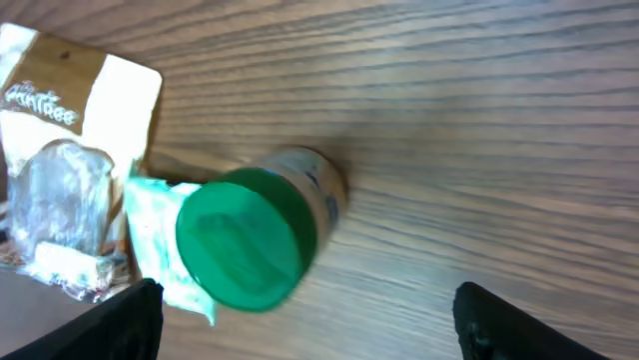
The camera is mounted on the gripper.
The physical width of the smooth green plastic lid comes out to 7 centimeters.
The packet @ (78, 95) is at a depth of 23 centimeters.
